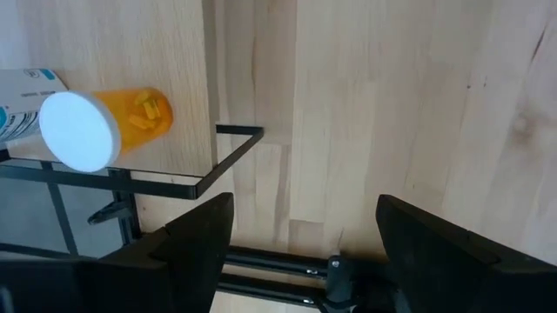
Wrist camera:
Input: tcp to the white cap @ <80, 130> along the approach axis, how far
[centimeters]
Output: 5.1 centimeters.
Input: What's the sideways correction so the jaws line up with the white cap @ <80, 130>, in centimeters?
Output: Left 12.0 centimeters.
